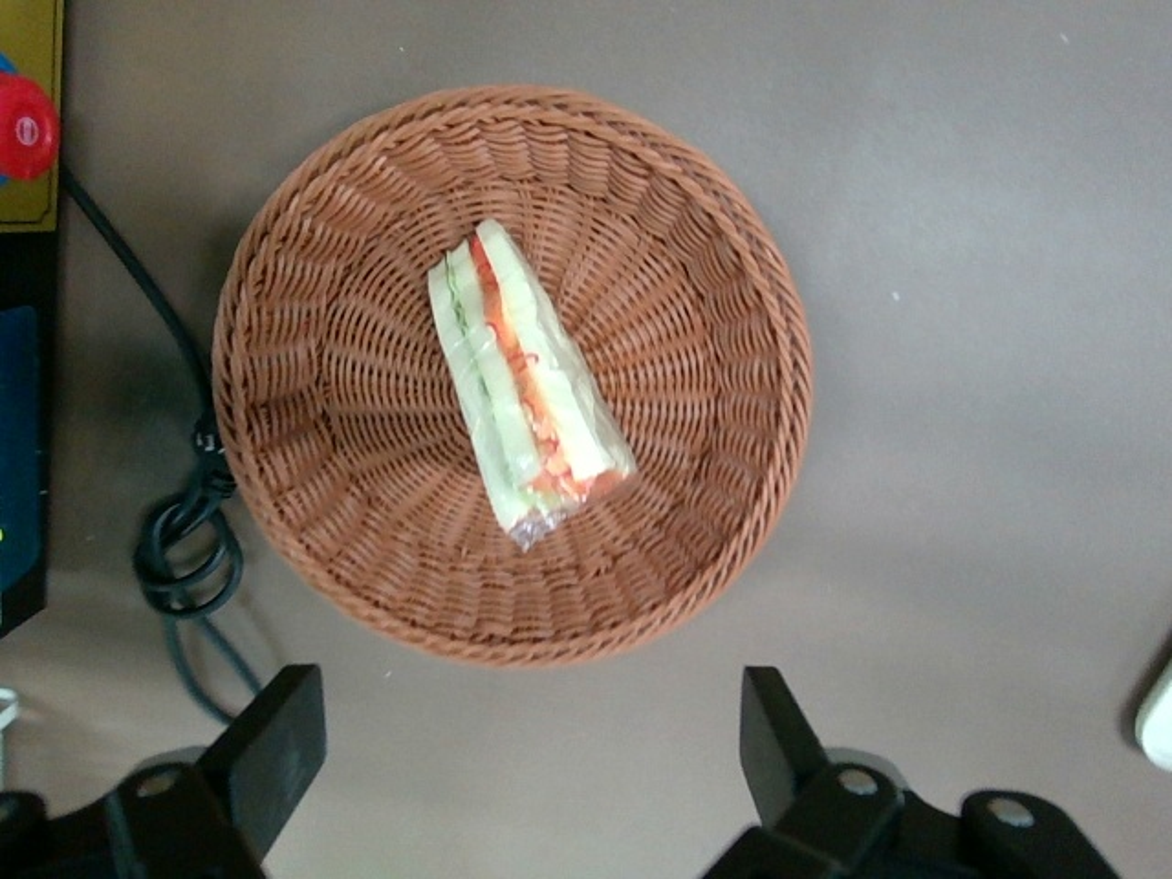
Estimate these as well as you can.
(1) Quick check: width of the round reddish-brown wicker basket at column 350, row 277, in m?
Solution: 0.290
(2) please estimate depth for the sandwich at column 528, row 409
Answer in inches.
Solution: 11.4
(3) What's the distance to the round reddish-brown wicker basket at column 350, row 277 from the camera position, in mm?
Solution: 371
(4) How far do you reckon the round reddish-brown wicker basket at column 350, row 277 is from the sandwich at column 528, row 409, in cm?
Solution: 14.8
